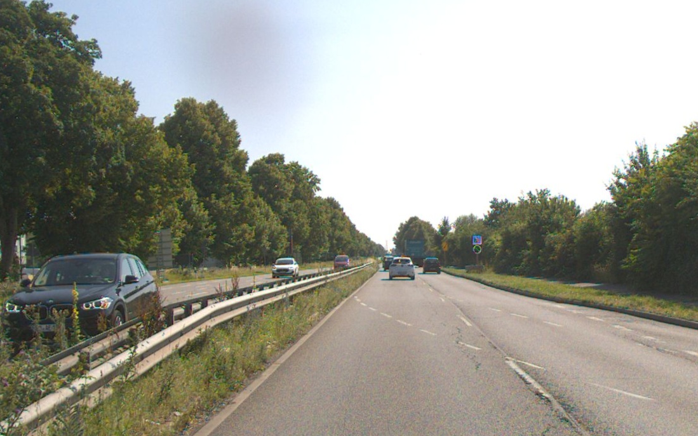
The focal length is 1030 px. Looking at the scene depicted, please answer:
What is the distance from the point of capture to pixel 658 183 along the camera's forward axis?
39586 mm

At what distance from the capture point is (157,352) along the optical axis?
11.1 metres

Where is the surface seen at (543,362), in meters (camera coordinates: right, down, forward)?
(2.91, 2.06, 15.08)

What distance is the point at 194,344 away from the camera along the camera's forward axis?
12.5m

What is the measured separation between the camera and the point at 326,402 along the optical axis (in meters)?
10.7

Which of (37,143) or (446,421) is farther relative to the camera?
(37,143)

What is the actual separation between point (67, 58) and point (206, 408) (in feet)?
171

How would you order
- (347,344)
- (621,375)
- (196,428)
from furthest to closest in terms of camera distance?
1. (347,344)
2. (621,375)
3. (196,428)

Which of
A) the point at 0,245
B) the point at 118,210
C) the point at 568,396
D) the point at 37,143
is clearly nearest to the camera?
the point at 568,396

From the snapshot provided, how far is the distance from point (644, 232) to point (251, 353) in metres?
31.1

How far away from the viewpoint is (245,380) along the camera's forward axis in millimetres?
12178

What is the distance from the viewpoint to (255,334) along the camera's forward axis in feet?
51.8

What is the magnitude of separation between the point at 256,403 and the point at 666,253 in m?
31.3

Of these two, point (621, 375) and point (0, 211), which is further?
point (0, 211)

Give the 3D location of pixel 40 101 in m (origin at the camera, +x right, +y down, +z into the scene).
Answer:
(-16.04, -5.78, 55.06)

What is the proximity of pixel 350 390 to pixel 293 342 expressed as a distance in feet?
20.3

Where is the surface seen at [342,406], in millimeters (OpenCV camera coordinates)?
(-61, 1833, 10434)

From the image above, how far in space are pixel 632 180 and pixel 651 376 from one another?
28.8 metres

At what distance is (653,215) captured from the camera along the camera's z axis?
1620 inches

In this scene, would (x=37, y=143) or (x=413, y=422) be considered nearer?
(x=413, y=422)

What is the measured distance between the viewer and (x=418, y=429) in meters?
9.07

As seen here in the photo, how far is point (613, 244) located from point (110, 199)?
37.0m

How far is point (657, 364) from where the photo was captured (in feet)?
50.0
